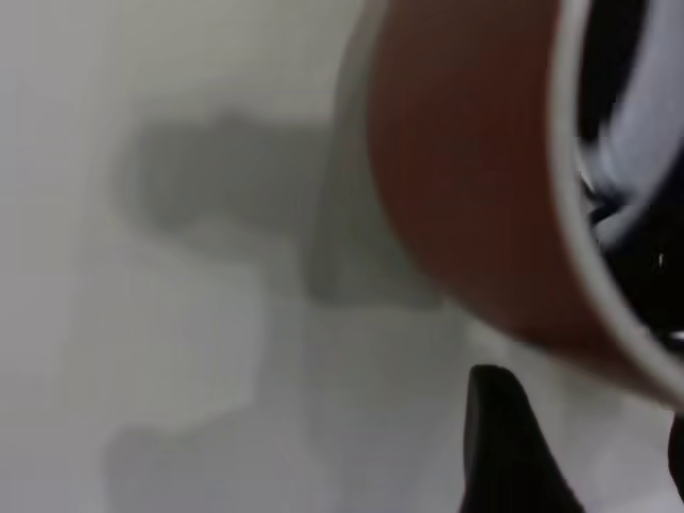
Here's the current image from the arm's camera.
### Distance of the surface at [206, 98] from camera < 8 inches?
yes

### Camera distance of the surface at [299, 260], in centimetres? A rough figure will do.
16

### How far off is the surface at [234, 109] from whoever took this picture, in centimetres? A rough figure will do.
15

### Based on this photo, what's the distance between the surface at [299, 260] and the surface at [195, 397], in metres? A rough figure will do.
0.04

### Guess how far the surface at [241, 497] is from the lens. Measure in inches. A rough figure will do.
7

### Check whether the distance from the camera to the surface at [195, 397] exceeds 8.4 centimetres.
yes

